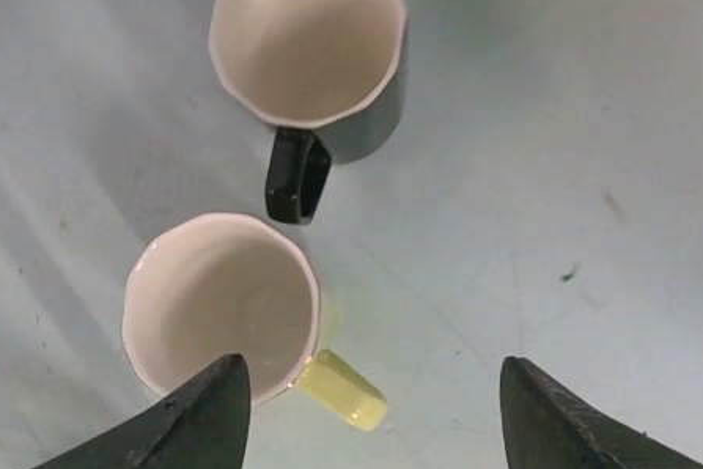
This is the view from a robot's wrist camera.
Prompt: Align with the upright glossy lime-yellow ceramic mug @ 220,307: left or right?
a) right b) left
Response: b) left

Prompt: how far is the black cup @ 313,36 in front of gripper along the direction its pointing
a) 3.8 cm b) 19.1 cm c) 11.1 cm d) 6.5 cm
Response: b) 19.1 cm

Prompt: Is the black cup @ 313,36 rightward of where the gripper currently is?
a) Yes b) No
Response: b) No

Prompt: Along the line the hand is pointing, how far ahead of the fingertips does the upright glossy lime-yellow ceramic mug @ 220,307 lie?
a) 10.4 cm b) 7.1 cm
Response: a) 10.4 cm

